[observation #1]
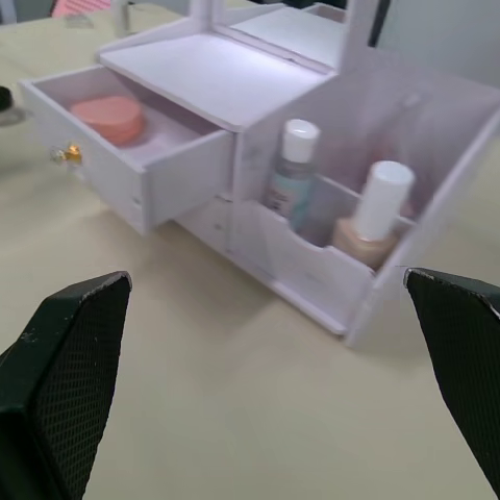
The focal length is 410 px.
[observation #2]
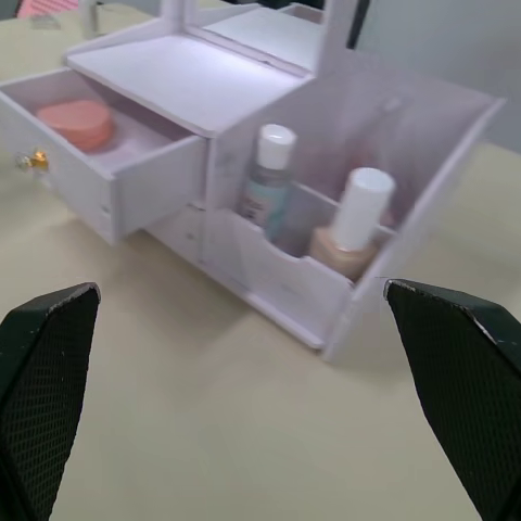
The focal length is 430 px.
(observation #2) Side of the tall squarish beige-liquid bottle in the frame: right.
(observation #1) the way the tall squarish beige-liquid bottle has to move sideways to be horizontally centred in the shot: left.
